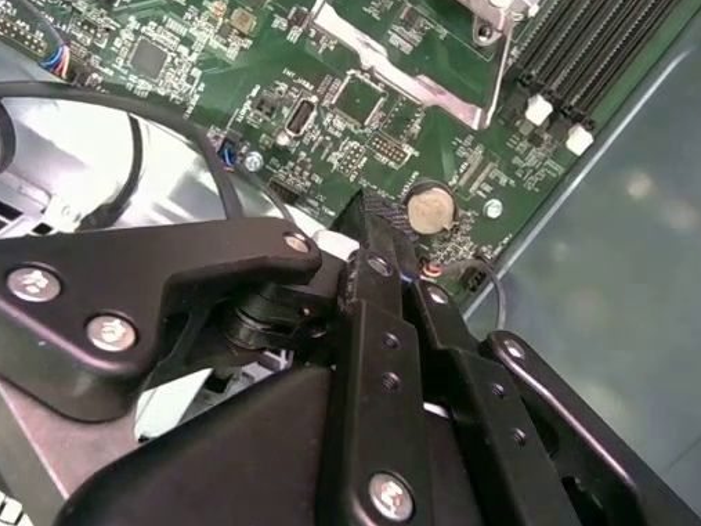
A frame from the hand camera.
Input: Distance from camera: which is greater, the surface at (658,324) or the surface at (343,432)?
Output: the surface at (658,324)
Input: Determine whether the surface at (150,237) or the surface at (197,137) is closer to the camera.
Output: the surface at (150,237)
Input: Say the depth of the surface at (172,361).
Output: 0.099 m
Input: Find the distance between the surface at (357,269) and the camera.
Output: 0.120 m
